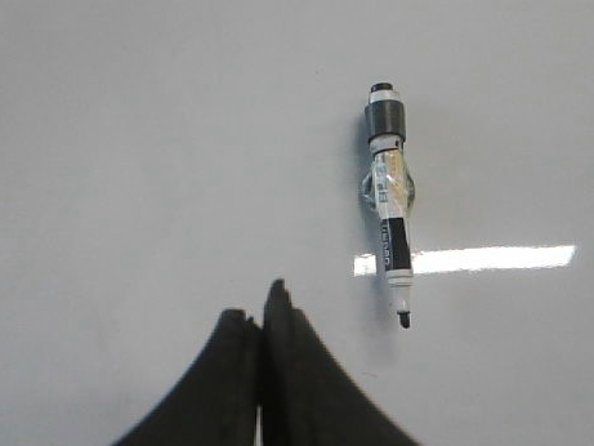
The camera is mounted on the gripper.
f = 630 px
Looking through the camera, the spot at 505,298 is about 14.3 inches away.
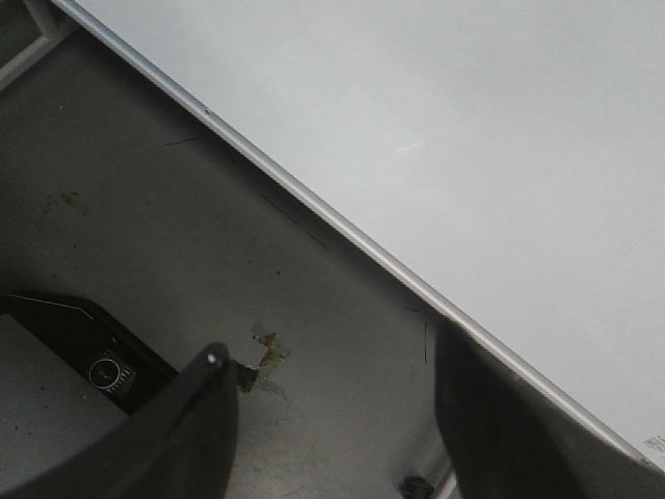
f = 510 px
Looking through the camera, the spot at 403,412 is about 42.6 inches away.
